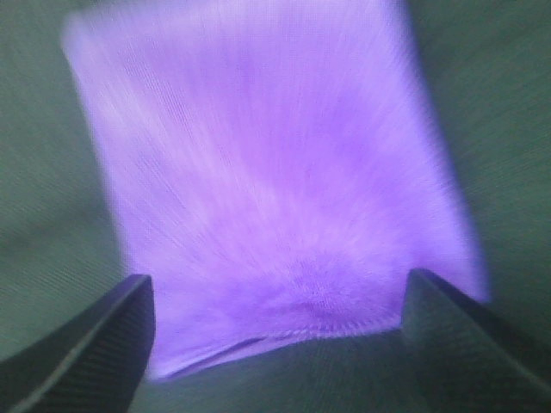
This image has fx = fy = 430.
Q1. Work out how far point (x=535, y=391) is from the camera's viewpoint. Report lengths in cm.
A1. 6.6 centimeters

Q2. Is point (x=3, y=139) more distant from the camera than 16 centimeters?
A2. Yep

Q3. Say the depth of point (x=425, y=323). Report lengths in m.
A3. 0.106 meters

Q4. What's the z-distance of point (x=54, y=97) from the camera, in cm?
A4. 23.7 centimeters

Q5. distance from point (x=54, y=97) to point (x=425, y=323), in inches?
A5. 8.7 inches

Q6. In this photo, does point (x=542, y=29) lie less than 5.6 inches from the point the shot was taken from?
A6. Nope

